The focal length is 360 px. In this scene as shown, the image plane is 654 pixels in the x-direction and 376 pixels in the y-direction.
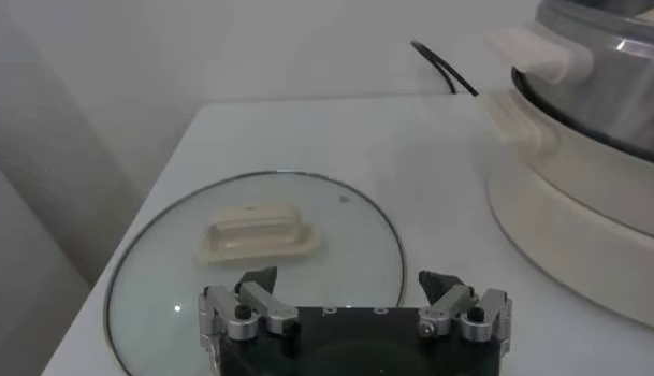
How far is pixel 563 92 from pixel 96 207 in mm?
804

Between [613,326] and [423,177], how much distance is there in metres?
0.234

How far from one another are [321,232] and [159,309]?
0.165 metres

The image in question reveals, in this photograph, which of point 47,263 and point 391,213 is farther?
point 47,263

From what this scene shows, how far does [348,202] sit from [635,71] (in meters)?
0.264

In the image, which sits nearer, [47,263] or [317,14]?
[317,14]

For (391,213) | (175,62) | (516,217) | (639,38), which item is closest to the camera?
(639,38)

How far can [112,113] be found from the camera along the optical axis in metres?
0.613

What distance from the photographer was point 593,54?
9.16 inches

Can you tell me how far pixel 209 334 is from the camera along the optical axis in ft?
0.548

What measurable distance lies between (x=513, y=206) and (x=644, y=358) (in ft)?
0.485

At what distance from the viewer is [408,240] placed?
0.366 m

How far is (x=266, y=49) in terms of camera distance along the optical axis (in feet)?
1.871

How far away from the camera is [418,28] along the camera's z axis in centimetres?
56.0

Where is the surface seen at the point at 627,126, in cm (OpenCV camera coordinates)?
(19.6, -4.0, 22.9)

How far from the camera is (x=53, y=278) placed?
60.7 centimetres

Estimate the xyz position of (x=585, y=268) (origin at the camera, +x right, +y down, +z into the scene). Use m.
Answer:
(0.211, 0.065, 0.284)

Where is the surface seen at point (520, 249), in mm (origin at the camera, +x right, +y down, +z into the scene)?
(193, 62, 350)

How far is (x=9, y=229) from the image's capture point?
0.531m

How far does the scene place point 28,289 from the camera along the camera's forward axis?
55.6cm

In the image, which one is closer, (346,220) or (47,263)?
(346,220)

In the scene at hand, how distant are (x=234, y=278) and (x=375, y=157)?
0.254 m

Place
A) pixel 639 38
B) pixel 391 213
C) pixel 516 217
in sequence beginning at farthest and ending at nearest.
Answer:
1. pixel 391 213
2. pixel 516 217
3. pixel 639 38
